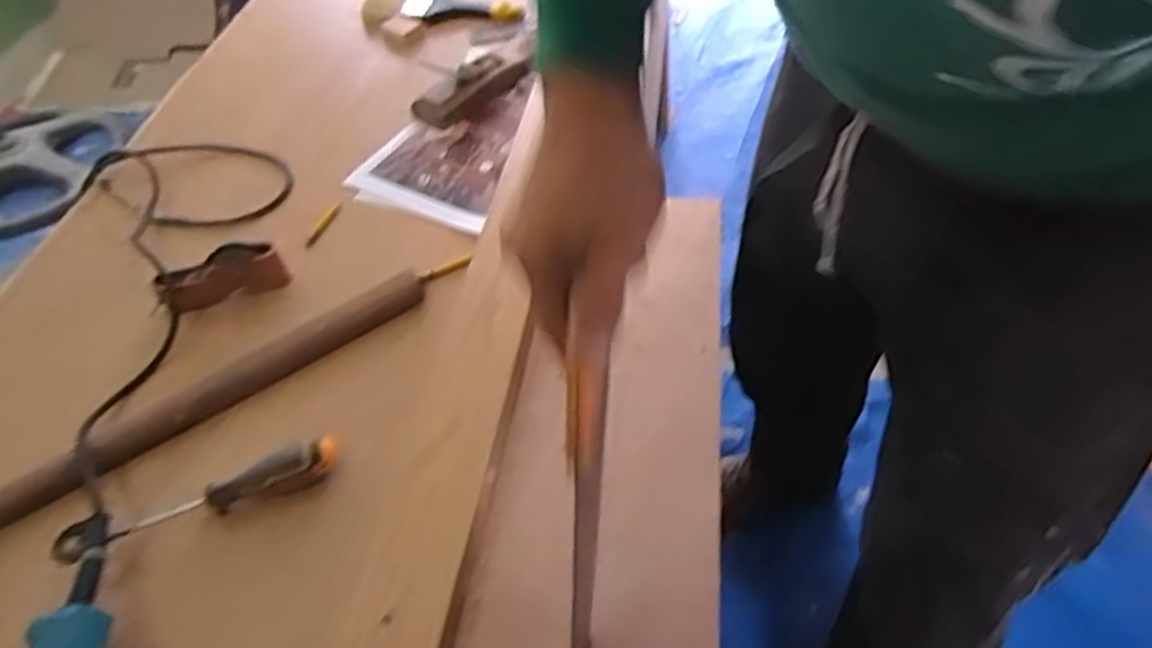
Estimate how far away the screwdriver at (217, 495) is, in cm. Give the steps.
Edge pixels: (111, 536), (338, 458)
Actual size parallel to the image plane ≈ 18.0 cm
Size in the image = √((338 - 111)² + (536 - 458)²) = 240 px
Focal length ≈ 740 px
Depth = focal length × actual size / size in the image = 740 × 18.0 / 240 = 55.5 cm
